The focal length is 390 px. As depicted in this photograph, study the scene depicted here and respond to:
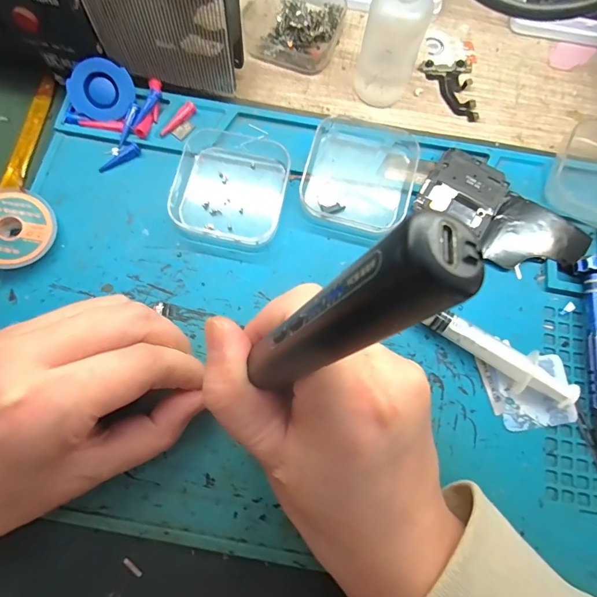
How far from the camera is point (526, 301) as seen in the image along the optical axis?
22.5 centimetres

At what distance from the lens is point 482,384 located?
210 mm

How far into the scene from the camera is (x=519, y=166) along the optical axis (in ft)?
0.80

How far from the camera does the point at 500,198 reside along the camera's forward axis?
0.23m

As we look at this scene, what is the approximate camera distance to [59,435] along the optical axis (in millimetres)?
137

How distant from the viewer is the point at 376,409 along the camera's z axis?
123mm

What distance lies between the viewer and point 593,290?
8.43 inches

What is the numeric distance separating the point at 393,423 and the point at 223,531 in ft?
0.38

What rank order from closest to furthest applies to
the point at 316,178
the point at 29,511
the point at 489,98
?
the point at 29,511 < the point at 316,178 < the point at 489,98

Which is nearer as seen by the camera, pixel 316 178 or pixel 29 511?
pixel 29 511

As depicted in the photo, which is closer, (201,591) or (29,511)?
(29,511)

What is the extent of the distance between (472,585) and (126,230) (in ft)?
0.77

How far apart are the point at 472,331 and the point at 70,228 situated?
0.767 feet

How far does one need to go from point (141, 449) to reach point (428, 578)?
4.94 inches

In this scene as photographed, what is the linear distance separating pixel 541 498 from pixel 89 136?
0.32 metres

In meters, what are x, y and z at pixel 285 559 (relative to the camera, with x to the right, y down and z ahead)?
(-0.006, 0.123, 0.184)

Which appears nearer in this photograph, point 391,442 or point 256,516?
point 391,442

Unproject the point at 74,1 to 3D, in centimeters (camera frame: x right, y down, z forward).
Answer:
(-11.7, -15.5, 20.3)

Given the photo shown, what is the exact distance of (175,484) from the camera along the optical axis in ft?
0.63

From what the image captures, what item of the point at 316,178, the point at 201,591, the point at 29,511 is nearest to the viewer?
the point at 29,511

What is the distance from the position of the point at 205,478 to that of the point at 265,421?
0.08 metres

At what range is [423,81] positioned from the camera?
0.27 m

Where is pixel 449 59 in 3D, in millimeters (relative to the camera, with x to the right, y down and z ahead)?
(107, -170, 277)
